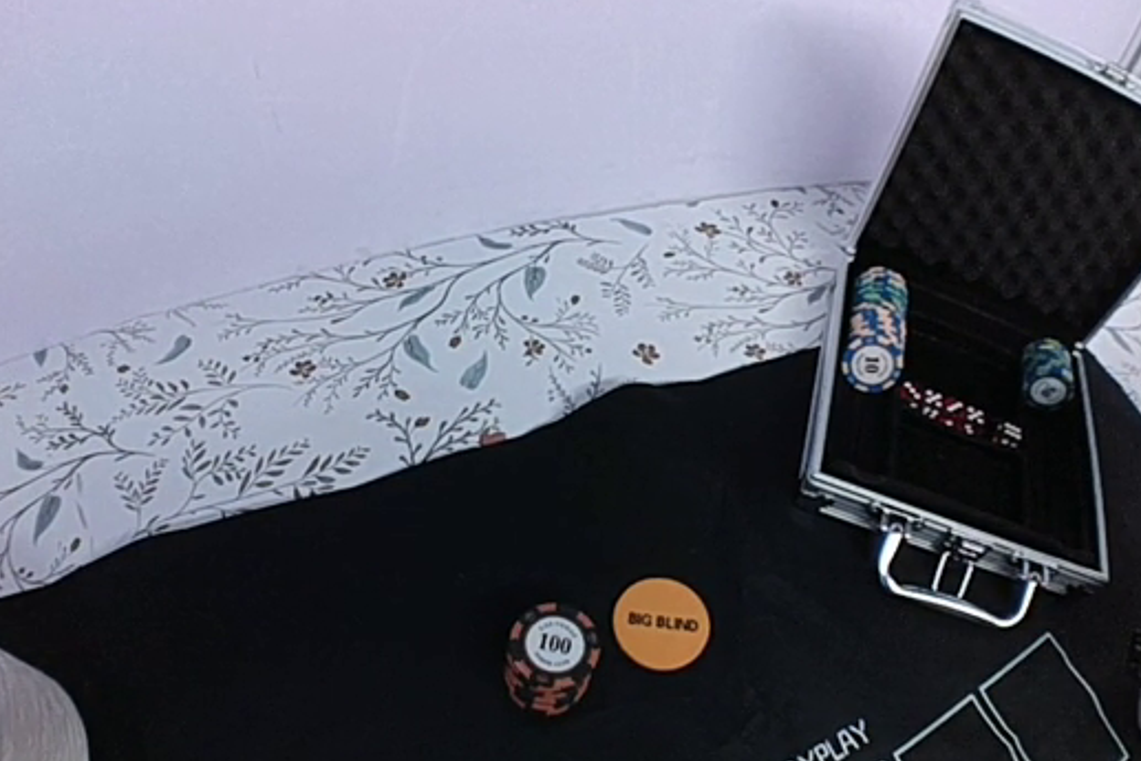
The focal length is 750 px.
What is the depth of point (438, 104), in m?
0.42
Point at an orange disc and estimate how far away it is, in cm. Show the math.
Position in the image: (658, 616)
Edges: (614, 624), (709, 624)
Apparent size = 709 − 614 = 95 px
Actual size ≈ 4.8 cm
Distance = focal length × actual size / apparent size = 750 × 4.8 / 95 = 37.9 cm
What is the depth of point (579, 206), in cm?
53.5
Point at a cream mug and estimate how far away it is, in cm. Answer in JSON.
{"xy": [1, 731], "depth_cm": 21.0}
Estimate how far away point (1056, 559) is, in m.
0.39
